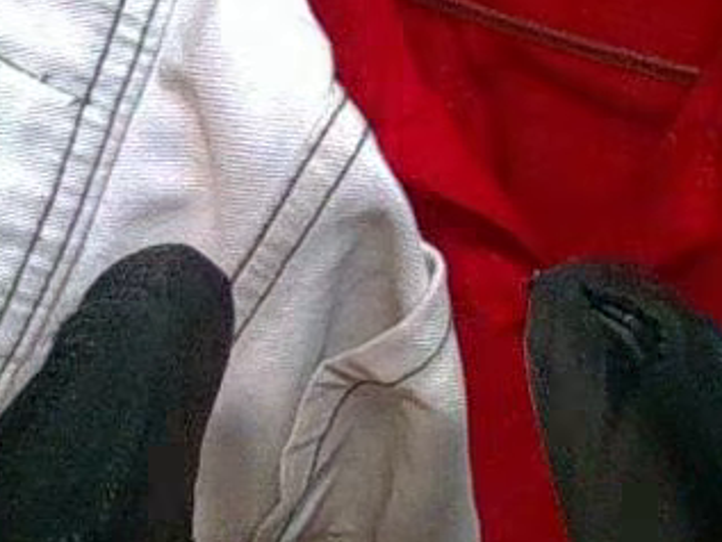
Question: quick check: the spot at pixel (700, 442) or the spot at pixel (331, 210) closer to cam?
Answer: the spot at pixel (700, 442)

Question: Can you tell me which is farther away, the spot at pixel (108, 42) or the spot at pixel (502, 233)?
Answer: the spot at pixel (502, 233)

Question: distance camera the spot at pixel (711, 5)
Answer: 29.2 cm

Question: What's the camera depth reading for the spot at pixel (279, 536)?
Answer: 25.4 cm

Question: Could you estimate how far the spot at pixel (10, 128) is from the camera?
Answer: 16.7 cm

